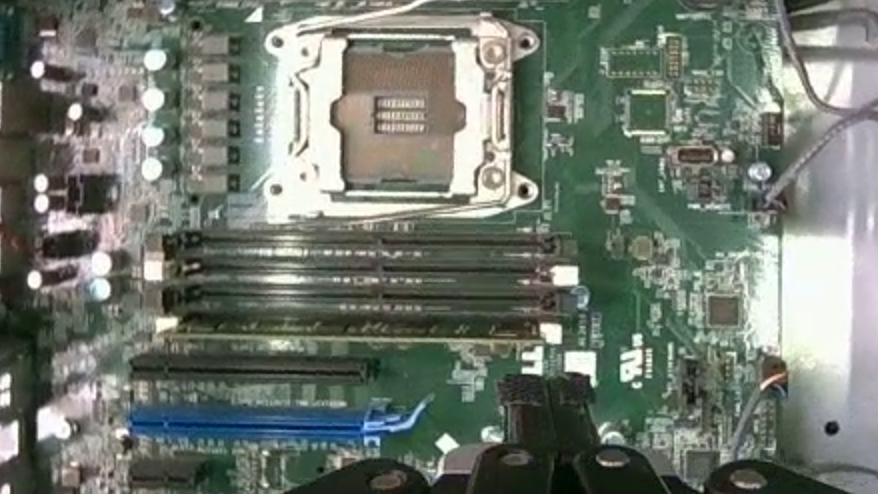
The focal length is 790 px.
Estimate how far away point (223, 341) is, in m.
0.300
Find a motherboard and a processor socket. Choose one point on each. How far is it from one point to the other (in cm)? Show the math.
Motherboard: at (381, 159), depth ≈ 29.8 cm
Processor socket: at (395, 105), depth ≈ 29.8 cm
Gap across the image ≈ 2.1 cm
Depth gap = 29.8 − 29.8 = 0.0 cm
Straight-line distance = √(gap across the image² + depth gap²) = √(2.1² + 0.0²) = 2.1 cm
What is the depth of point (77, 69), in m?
0.305
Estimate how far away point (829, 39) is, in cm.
31.2
